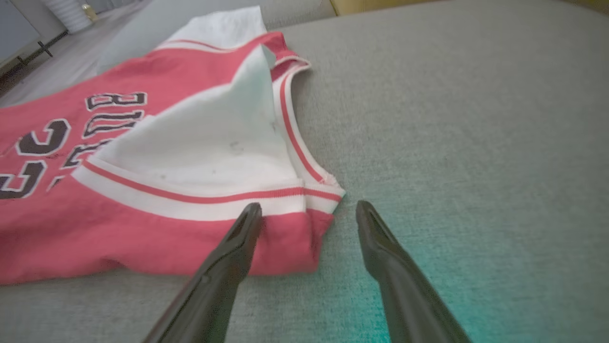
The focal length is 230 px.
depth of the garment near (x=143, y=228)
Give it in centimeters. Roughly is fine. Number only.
12

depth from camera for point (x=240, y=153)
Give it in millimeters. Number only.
138

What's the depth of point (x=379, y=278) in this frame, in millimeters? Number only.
80

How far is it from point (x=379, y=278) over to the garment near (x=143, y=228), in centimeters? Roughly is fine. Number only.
12

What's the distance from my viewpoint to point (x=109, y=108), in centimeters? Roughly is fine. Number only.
21

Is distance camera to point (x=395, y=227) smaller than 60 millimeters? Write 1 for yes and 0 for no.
0

